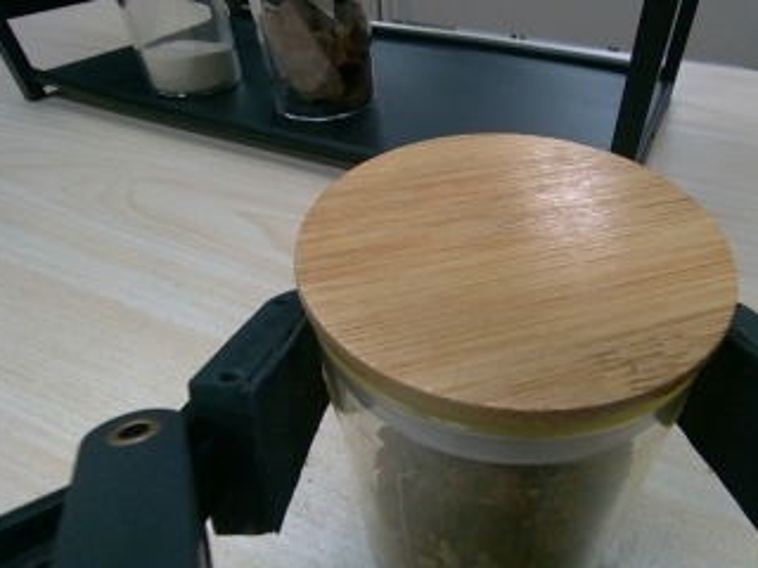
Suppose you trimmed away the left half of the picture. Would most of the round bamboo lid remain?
Yes.
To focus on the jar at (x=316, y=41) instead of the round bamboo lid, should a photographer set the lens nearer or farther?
Farther.
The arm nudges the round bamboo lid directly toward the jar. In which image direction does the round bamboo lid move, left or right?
Left.
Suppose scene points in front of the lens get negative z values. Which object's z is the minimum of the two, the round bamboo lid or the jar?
The jar.
